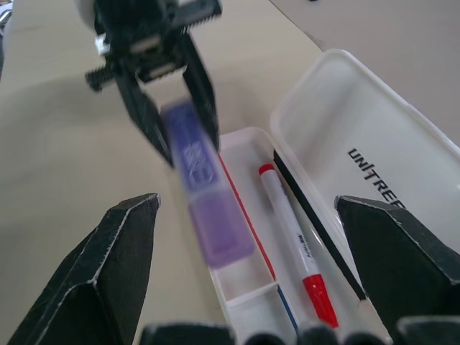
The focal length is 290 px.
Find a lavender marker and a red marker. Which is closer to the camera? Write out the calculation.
Lavender marker: pixel (221, 226), depth ≈ 15.0 cm
Red marker: pixel (305, 264), depth ≈ 19.6 cm
Depths: 15.0 < 19.6
Closer: lavender marker
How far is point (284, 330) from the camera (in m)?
0.179
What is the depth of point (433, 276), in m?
0.060
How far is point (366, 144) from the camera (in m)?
0.196
